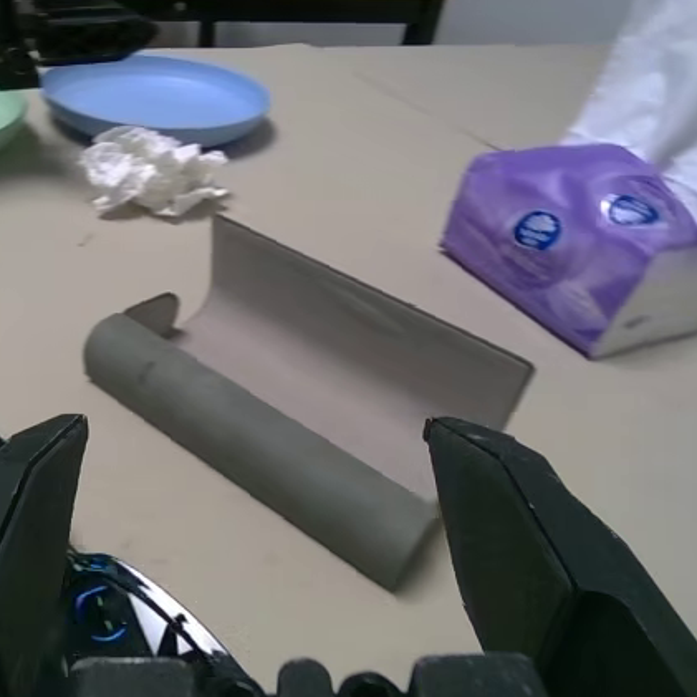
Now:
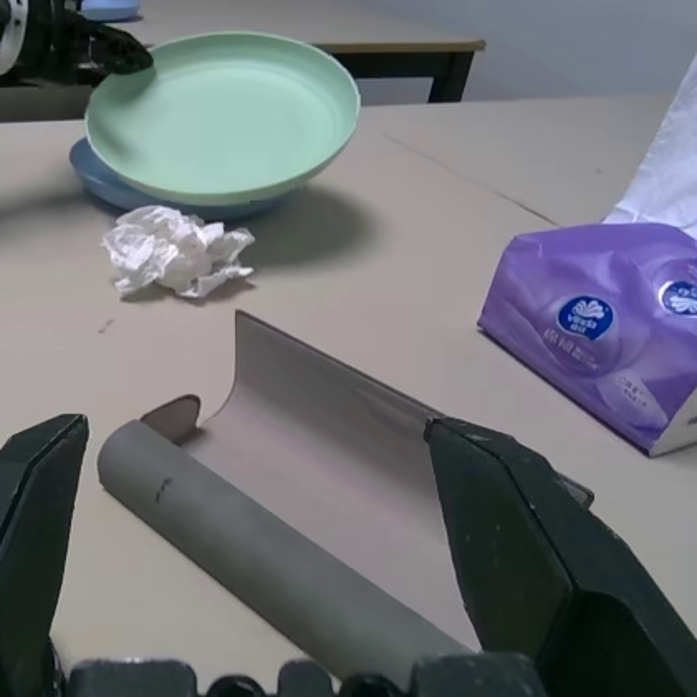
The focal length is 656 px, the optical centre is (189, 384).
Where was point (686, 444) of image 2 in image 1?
[624, 348]
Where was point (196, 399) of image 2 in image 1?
[175, 298]
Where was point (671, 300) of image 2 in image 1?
[614, 212]
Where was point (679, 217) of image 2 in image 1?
[626, 138]
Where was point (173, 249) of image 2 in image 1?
[150, 168]
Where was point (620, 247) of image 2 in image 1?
[571, 166]
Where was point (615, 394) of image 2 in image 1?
[562, 303]
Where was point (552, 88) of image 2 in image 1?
[521, 37]
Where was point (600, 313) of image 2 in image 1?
[551, 227]
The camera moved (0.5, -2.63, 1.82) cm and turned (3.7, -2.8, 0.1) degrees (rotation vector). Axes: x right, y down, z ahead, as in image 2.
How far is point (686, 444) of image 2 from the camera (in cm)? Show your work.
In image 1: (624, 348)
Lens distortion: too large to triangulate
Depth by eye ≈ 31.1 cm
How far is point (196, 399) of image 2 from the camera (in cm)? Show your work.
In image 1: (175, 298)
Lens distortion: small
Corrected for the turn = (175, 298) rotated by (-3.7, 2.8, -0.1) degrees = (207, 341)
Shift in y = 341 - 399 = -58 px
Pixels from centre = 341 - 384 = -43 px
Depth = (focal length * move down - pixels from centre * move ahead) / shift = (656 * (-2.63) - (-43) * 1.82) / (-58) = (-1725.28 - (-78.26)) / (-58) = -1647.02 / (-58) = 28.4 cm
